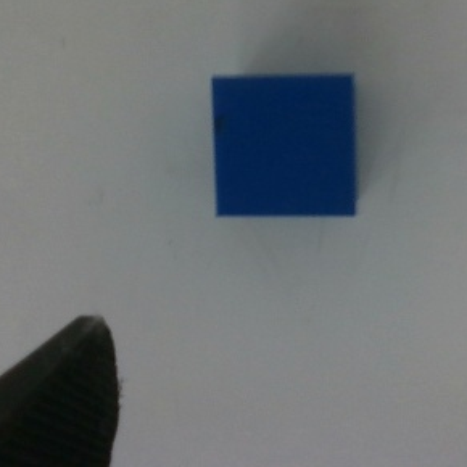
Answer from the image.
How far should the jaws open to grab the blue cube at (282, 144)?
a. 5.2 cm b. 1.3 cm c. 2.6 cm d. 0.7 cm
a
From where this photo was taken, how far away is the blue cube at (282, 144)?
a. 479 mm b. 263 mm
b
